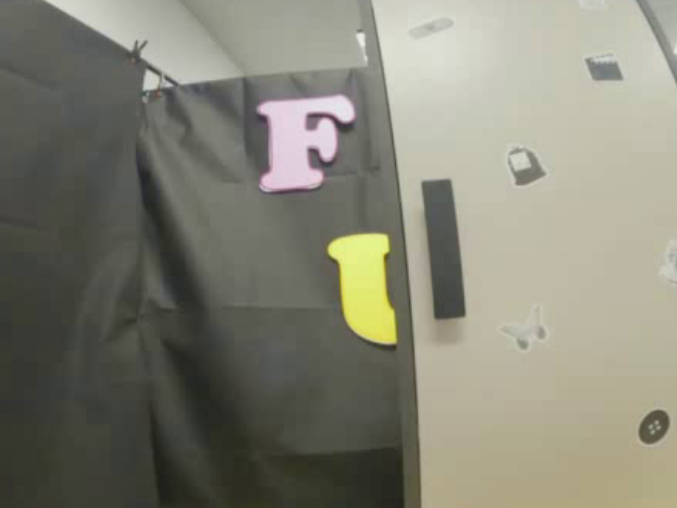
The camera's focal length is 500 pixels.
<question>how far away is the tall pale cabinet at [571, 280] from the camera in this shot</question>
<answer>about 45.5 cm</answer>
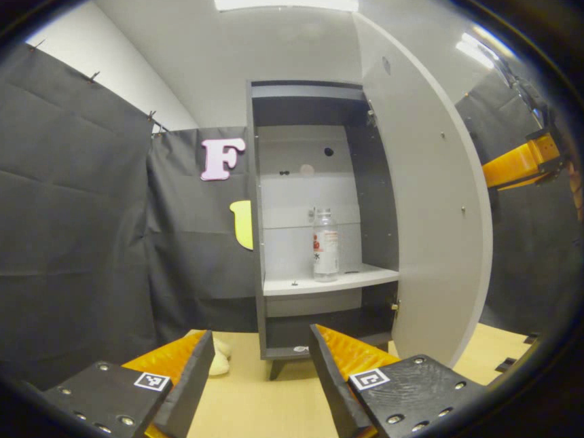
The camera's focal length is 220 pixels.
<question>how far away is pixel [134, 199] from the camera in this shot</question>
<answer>about 93.8 cm</answer>
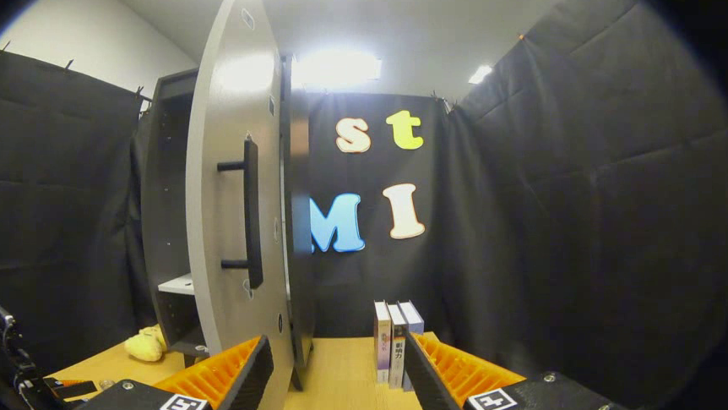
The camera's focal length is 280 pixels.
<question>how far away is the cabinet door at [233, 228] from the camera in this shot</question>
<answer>about 23.7 cm</answer>
